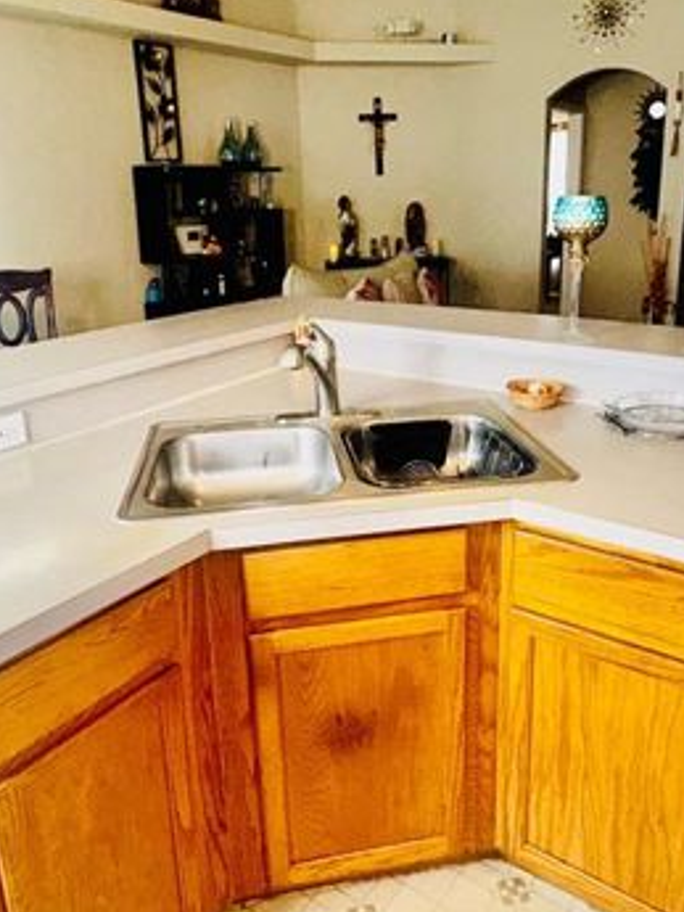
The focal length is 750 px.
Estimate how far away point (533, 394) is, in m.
1.876
